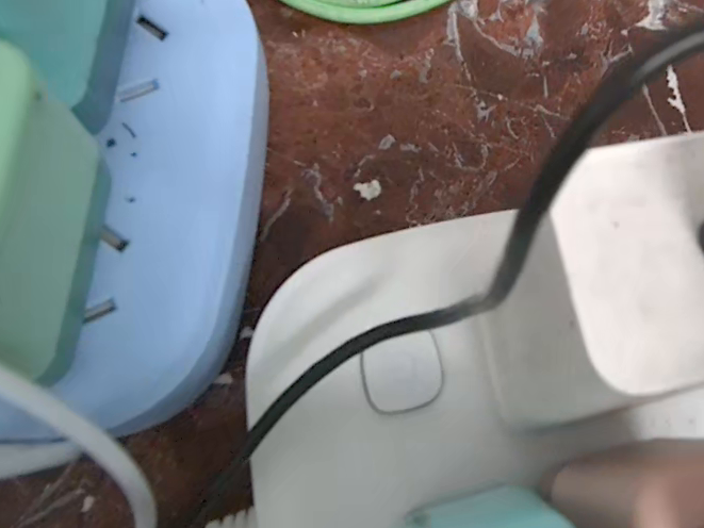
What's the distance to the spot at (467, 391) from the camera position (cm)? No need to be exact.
Relative to the camera, the spot at (467, 391) sits at a depth of 14 cm.
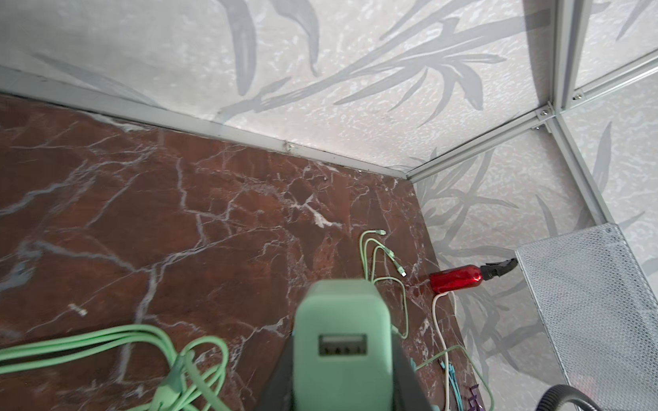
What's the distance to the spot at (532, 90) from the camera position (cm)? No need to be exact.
Relative to the camera, the spot at (532, 90) sits at a depth of 53 cm.
